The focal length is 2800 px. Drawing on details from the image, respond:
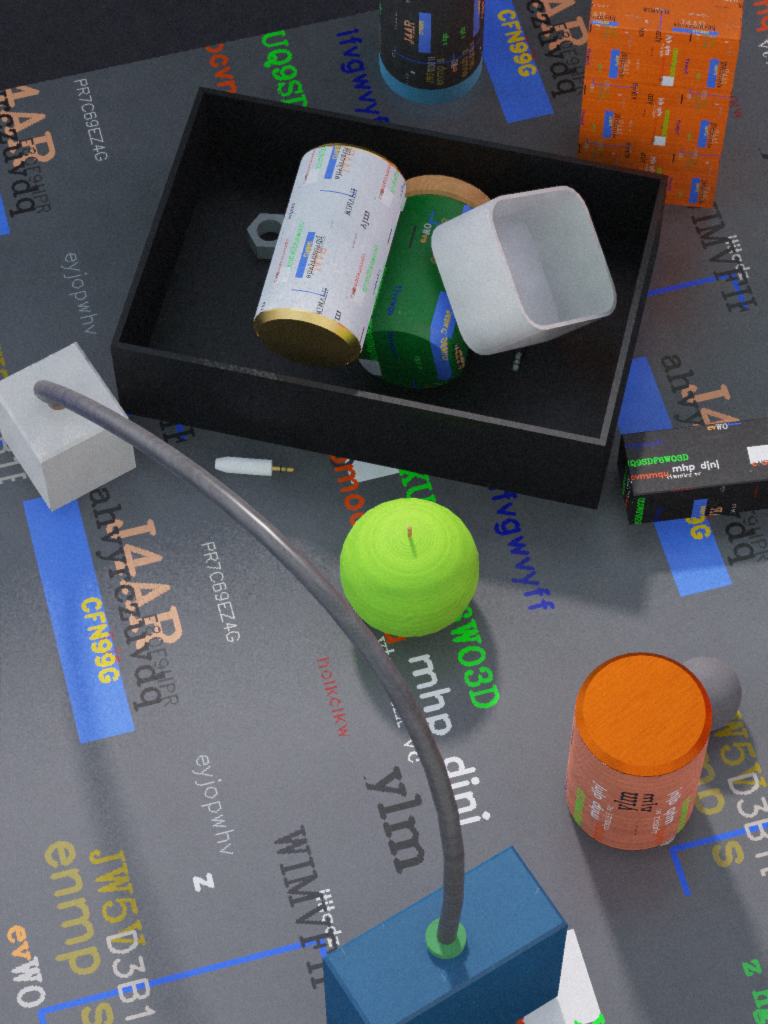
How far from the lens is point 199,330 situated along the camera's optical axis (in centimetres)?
175.8

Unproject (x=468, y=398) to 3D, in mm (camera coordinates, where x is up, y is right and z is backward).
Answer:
(70, 52, -1733)

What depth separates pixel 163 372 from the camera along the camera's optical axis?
1.679m

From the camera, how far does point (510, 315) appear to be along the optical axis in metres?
1.654

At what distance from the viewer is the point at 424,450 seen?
1684 millimetres

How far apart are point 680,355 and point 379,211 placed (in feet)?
0.724

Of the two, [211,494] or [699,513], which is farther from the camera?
[699,513]

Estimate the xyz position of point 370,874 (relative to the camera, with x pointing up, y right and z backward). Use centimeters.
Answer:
(-20.4, -0.8, -158.0)

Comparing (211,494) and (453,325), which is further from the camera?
(453,325)

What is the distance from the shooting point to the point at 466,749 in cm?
161.8

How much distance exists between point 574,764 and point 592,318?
0.976ft

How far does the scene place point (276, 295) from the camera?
64.68 inches

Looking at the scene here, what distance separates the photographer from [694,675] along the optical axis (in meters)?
1.522

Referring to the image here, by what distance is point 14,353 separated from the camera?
1.754 meters

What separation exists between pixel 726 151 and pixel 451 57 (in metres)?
0.190

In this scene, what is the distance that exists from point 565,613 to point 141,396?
0.291m

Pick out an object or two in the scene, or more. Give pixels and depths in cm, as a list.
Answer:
- tray (523,269): 173.5 cm
- plug (249,466): 170.2 cm
